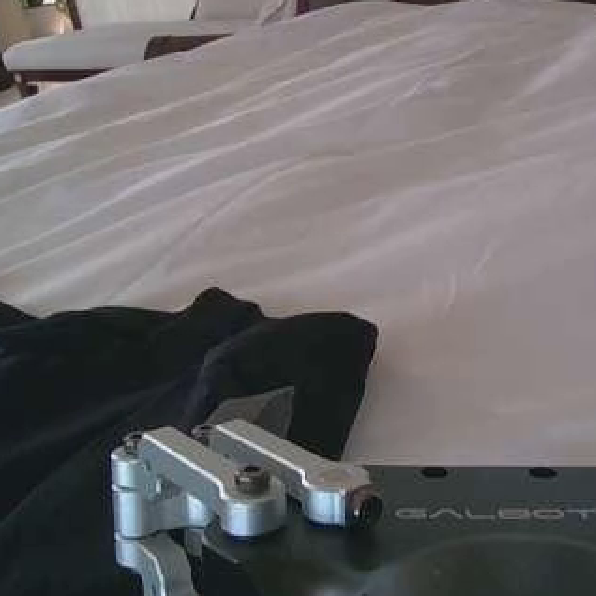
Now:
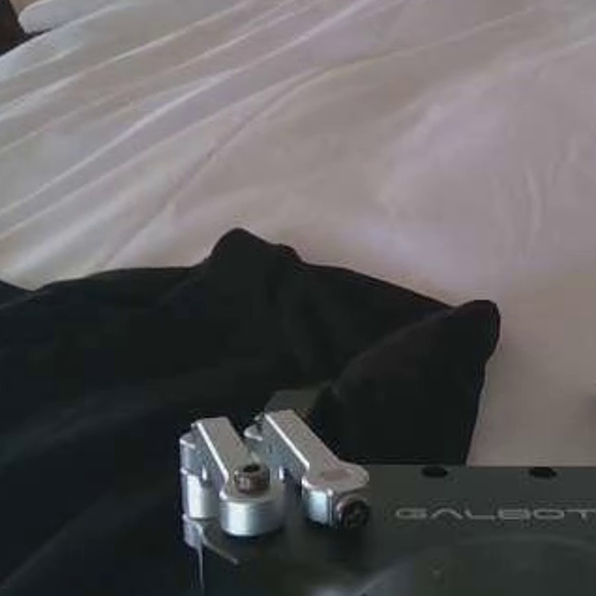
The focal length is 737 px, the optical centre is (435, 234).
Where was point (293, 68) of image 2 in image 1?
[274, 154]
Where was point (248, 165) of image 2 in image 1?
[229, 235]
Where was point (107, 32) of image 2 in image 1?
[107, 96]
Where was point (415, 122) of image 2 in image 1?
[370, 215]
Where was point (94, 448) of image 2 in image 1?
[97, 441]
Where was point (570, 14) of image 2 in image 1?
[512, 136]
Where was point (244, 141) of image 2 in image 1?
[227, 214]
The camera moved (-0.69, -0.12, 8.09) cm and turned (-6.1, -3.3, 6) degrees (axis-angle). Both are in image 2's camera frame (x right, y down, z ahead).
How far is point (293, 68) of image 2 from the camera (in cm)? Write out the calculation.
In image 1: (274, 154)
Lens distortion: small
Without the rotation = (274, 154) rotated by (6.1, 3.3, -6) degrees = (304, 90)
Parallax in y = 90 - 68 = 22 px
Pixels from centre = 90 - 234 = -144 px
Depth = (focal length * move down - pixels from centre * move ahead) / parallax = (737 * (-0.12) - (-144) * 8.09) / 22 = (-88.44 - (-1164.96)) / 22 = 1076.52 / 22 = 48.9 cm
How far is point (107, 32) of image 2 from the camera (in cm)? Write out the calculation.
In image 1: (107, 96)
Lens distortion: small
Without the rotation = (107, 96) rotated by (6.1, 3.3, -6) degrees = (133, 51)
Parallax in x = 133 - 107 = 26 px
Pixels from centre = 133 - 435 = -302 px
Depth = (focal length * move right - pixels from centre * move ahead) / parallax = (737 * (-0.69) - (-302) * 8.09) / 26 = (-508.53 - (-2443.18)) / 26 = 1934.65 / 26 = 74.4 cm
